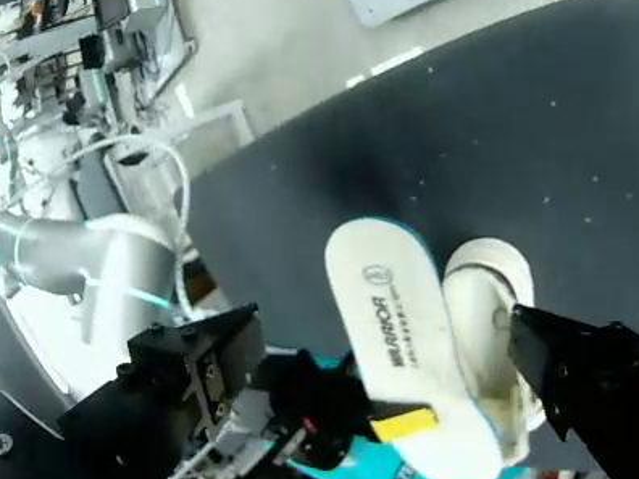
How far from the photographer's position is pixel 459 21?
0.734m

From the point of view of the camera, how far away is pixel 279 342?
679 millimetres

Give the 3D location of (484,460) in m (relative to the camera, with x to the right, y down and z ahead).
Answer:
(0.108, 0.168, 0.190)

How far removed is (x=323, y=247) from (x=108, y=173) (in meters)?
1.033

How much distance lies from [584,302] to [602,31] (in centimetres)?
23.6

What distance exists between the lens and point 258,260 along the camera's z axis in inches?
21.35

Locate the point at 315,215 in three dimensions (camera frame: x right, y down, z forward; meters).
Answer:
(-0.005, -0.028, 0.401)

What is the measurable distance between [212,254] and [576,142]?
62.4 cm

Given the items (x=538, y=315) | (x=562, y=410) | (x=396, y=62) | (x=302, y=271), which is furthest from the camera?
(x=396, y=62)

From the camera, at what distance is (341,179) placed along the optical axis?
0.347 m

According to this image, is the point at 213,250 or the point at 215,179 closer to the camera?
the point at 215,179

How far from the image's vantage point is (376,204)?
0.334 m

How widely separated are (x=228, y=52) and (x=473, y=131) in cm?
145.8

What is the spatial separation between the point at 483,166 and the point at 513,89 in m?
0.069

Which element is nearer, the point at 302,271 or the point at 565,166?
the point at 565,166

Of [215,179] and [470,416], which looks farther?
[215,179]

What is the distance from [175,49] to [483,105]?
1.800 metres

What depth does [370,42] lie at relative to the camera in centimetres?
93.7

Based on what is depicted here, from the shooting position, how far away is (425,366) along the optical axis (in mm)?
184

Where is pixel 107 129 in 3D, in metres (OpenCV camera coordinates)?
(-2.034, -0.907, 2.613)

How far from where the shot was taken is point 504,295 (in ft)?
0.786

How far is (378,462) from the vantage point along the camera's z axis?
0.393 meters

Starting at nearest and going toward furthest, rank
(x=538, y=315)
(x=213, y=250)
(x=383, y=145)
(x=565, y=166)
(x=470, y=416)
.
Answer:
(x=538, y=315)
(x=470, y=416)
(x=565, y=166)
(x=383, y=145)
(x=213, y=250)
